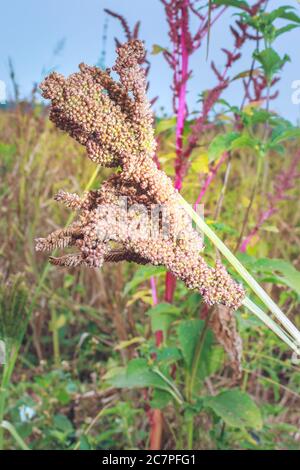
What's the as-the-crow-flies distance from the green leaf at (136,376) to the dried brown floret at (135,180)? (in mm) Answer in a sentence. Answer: That's roughly 288 millimetres.
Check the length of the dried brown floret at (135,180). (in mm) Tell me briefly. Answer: About 142 millimetres.
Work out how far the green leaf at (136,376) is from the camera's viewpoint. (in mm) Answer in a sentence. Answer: It's roughly 750 millimetres from the lens.
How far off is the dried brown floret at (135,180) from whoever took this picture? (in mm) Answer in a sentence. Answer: I'd estimate 498 millimetres.
